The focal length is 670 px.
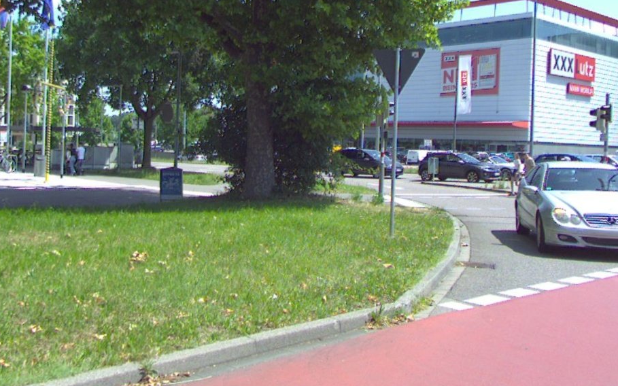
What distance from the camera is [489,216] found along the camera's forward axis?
1765 cm

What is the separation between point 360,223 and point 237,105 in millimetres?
6698

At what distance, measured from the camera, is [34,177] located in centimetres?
2769

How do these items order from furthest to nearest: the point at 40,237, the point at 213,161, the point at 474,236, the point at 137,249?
the point at 213,161 > the point at 474,236 > the point at 40,237 > the point at 137,249

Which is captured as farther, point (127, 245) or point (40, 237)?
point (40, 237)

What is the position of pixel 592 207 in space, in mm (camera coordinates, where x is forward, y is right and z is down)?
(11004, 4142, 176)

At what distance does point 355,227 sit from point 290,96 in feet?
16.8

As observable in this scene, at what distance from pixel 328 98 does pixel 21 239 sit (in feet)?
29.5

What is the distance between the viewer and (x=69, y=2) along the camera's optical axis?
16379mm

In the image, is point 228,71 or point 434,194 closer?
point 228,71

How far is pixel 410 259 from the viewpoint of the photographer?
8.82 meters

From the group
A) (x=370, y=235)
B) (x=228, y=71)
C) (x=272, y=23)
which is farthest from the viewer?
(x=228, y=71)

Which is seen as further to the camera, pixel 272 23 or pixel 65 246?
pixel 272 23

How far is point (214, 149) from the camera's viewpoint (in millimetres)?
17257

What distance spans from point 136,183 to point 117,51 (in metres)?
14.0

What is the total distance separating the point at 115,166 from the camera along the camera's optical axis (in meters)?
35.0

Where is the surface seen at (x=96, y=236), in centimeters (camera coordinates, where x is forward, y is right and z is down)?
(810, -262, 54)

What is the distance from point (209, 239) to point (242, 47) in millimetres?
10136

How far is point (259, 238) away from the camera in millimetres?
9132

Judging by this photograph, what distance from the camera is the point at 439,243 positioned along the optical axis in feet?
34.2

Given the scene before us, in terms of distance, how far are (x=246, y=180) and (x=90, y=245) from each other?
940cm

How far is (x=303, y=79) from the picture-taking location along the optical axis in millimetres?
15364

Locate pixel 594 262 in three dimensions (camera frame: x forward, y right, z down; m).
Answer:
(10.31, 3.88, 0.90)
